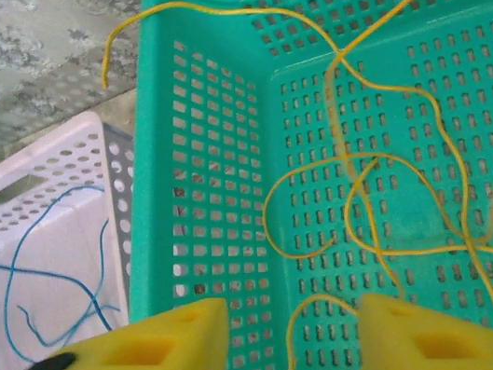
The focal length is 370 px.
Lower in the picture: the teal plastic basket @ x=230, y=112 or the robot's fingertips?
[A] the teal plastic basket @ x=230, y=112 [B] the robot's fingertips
B
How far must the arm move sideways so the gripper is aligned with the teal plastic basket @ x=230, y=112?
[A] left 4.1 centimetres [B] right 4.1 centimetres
A
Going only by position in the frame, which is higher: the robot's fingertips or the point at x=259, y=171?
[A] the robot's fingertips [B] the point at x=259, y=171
B
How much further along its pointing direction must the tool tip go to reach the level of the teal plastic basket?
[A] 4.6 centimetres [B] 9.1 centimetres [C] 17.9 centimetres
C
